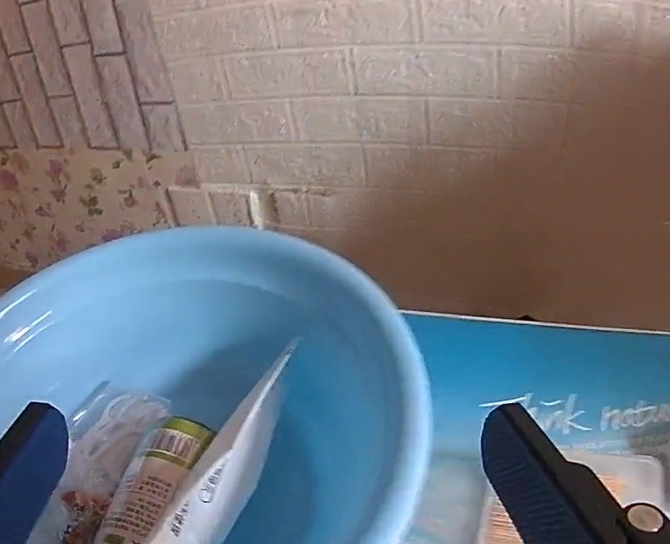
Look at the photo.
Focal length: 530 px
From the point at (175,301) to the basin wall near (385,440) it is 16.7 cm.
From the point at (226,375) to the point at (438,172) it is 53.1 cm.
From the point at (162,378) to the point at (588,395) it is 26.7 cm.
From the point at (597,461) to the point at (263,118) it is 66.8 cm.
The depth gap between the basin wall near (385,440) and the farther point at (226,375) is 12.5 cm.
